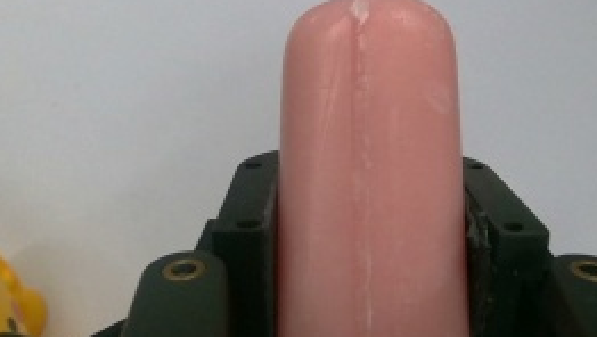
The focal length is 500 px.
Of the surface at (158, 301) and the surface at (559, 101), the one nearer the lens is the surface at (158, 301).
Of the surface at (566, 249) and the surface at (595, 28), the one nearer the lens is the surface at (566, 249).
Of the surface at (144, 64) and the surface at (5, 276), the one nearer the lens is the surface at (5, 276).
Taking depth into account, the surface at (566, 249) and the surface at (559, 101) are 83 mm apart.
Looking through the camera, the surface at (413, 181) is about 76 mm away.
